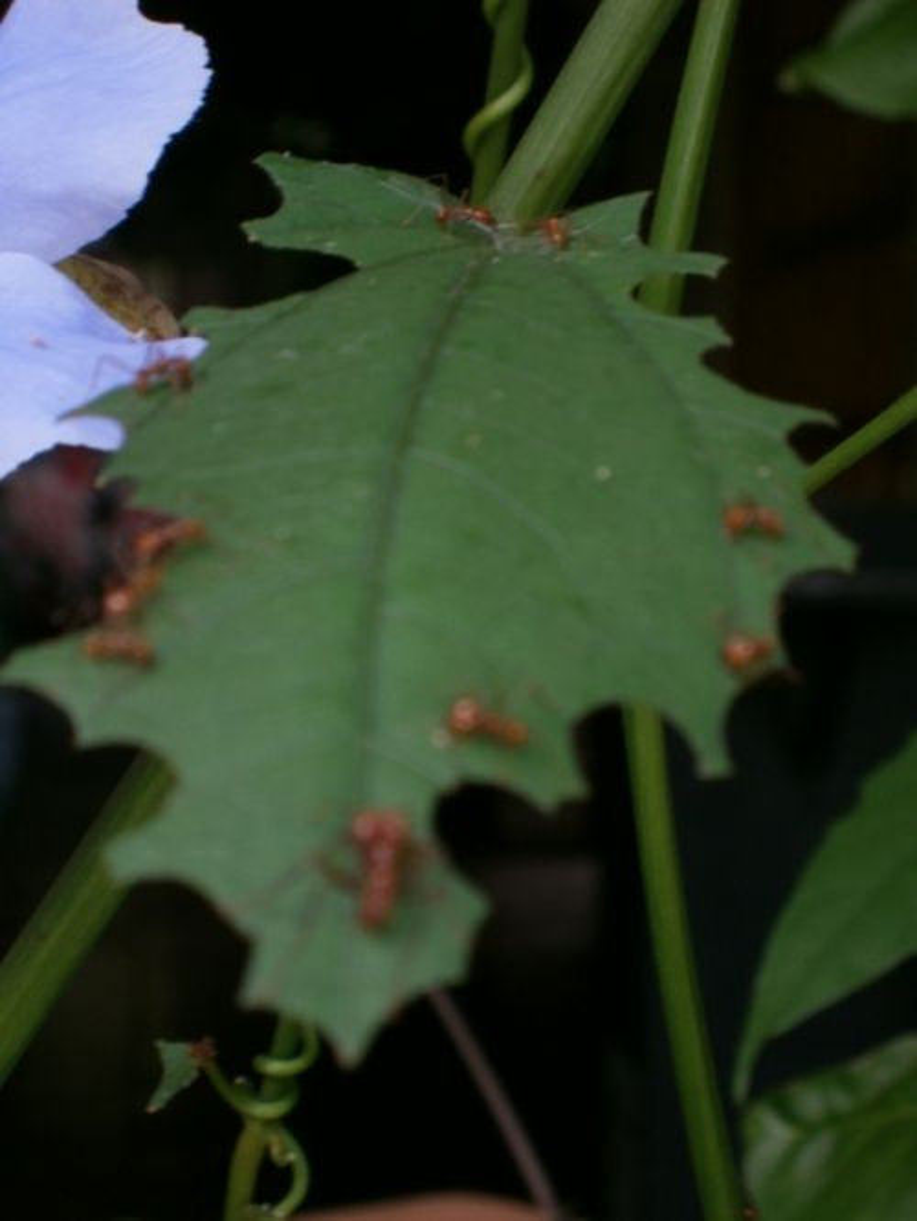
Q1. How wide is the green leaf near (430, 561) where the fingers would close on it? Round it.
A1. About 8 cm

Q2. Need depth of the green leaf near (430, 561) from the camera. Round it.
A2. About 28 cm

